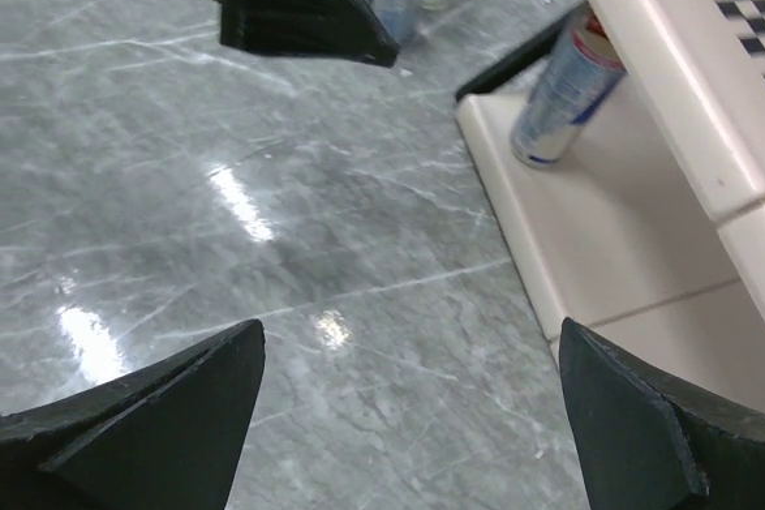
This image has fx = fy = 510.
Robot, is the can located at (583, 71) under 200mm from your finger tips? Answer yes or no.
no
